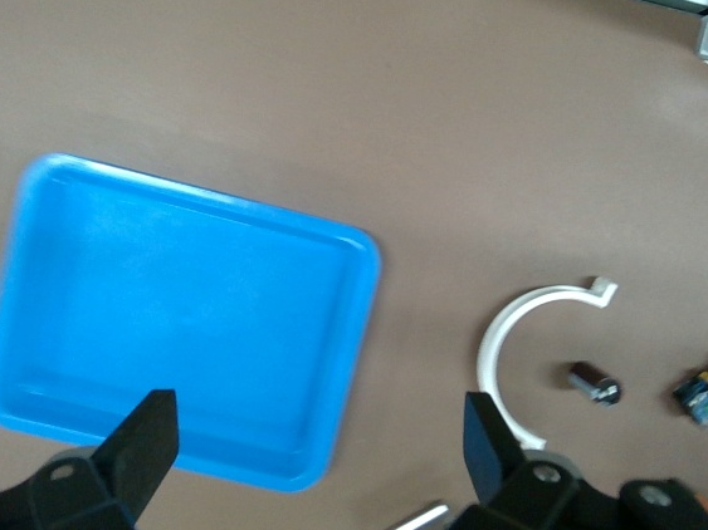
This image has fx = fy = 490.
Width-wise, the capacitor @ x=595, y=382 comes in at 3.0 cm.
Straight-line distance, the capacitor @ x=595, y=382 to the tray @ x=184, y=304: 40.4 cm.
